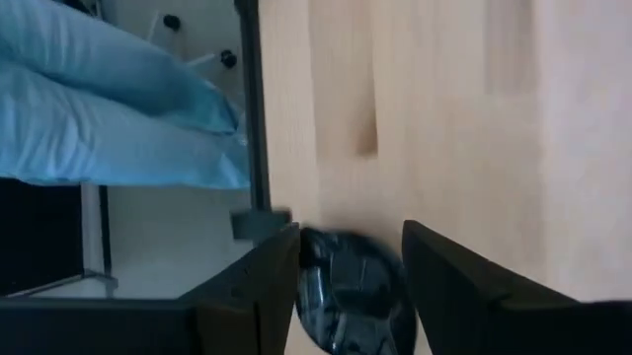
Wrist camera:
What distance is the spot at x=16, y=190 from the camera at?
125.8 cm.
Give me the depth of the spot at x=390, y=136.
20.6 cm.
does the camera sit more than 50 cm from the spot at x=334, y=109
Answer yes or no.
No.
Checking: how far is the spot at x=169, y=31 from my camera right now?
125.4 cm.
Could you estimate how far the spot at x=216, y=67 is from the camera?
115.9 cm.
